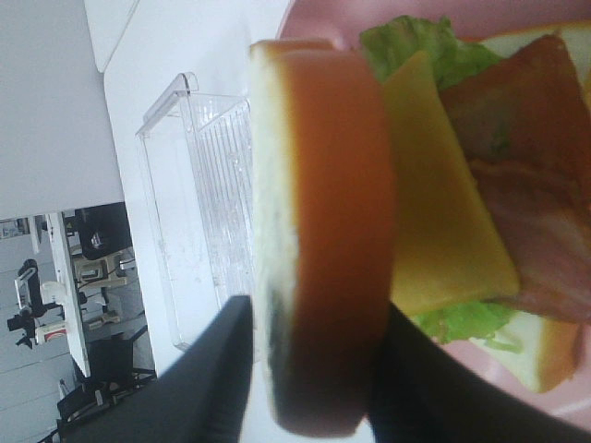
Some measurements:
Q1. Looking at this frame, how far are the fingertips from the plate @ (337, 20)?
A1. 14.4 cm.

